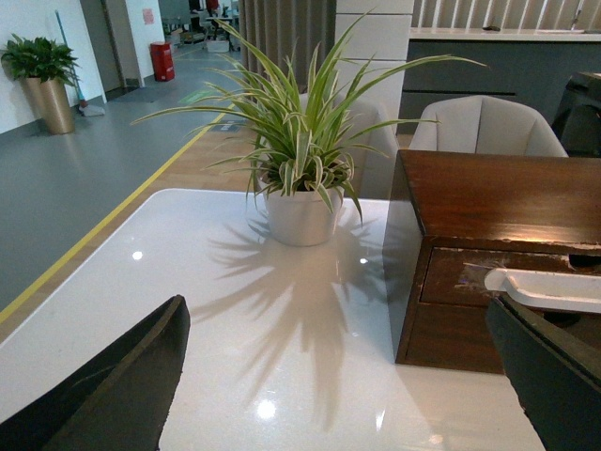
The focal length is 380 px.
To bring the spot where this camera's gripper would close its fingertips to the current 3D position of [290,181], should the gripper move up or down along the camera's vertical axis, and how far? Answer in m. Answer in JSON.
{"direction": "up", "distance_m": 0.096}

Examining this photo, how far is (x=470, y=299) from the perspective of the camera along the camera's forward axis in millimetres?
419

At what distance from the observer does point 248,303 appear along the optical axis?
60.4 cm

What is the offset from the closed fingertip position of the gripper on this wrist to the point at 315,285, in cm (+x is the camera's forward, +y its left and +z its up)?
(54.3, -1.7, -7.2)

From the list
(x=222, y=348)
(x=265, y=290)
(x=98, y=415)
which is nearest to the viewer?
(x=98, y=415)

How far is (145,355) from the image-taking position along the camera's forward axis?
78mm

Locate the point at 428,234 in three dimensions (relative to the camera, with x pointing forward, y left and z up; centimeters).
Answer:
(38.7, -13.3, -0.4)

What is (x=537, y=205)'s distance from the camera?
44.5 cm

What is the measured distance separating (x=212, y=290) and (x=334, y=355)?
0.778 feet

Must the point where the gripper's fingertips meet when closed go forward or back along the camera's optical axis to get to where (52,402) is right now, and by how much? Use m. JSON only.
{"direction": "back", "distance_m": 0.039}

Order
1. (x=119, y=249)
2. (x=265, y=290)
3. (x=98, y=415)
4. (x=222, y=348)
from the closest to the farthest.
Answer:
1. (x=98, y=415)
2. (x=222, y=348)
3. (x=265, y=290)
4. (x=119, y=249)

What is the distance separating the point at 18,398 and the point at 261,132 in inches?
20.03

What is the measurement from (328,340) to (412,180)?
25.3 centimetres

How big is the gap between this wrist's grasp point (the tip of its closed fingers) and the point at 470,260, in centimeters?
33.7

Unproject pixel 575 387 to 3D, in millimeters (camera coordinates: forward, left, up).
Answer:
(73, -54, -31)

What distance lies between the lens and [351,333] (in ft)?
1.809

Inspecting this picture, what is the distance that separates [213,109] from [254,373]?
16.18 inches

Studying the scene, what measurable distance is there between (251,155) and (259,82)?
0.423 ft

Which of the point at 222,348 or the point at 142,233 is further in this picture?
the point at 142,233

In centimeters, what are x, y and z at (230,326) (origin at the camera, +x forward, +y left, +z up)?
(56.2, 10.4, -14.4)

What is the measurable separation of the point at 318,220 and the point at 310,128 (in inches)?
6.57

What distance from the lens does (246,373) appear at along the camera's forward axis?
0.489 m

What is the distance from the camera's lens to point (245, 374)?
0.487 metres

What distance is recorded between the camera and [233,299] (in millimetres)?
613

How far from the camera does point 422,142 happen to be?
1115 mm

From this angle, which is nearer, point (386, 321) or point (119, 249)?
point (386, 321)

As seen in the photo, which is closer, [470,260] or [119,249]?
[470,260]
